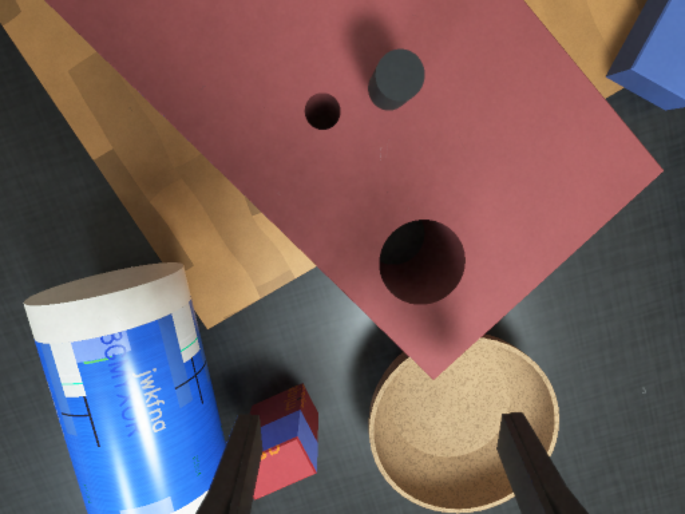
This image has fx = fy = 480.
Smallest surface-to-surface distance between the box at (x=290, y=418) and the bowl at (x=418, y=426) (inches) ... 1
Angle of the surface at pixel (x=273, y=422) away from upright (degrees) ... 0
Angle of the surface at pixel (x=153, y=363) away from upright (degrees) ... 50
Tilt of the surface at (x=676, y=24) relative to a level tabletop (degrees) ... 0
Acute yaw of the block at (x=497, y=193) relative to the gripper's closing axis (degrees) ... 46
